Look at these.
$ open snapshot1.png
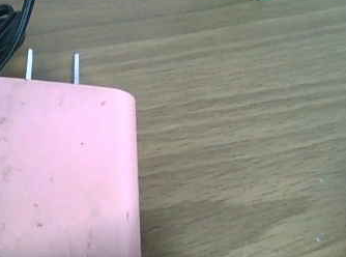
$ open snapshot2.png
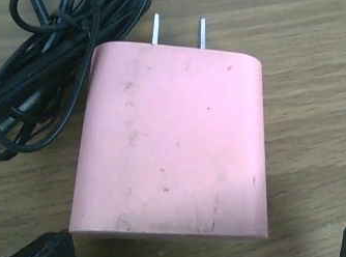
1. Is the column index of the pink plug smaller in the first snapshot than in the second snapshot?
yes
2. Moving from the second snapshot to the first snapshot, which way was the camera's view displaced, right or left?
right
